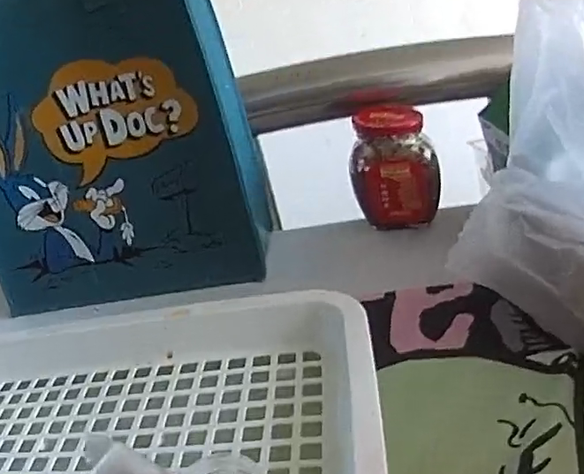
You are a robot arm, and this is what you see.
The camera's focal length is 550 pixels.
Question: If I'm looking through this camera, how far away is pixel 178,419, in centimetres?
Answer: It's roughly 28.9 cm from the lens.

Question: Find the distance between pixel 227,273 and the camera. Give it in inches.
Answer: 17.9 in.

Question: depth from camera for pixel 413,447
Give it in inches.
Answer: Somewhere near 10.1 in.

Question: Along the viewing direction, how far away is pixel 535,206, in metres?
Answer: I'd estimate 0.332 m.

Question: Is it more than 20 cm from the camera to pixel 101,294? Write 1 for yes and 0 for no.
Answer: 1

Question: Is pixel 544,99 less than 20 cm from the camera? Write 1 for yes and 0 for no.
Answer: 0

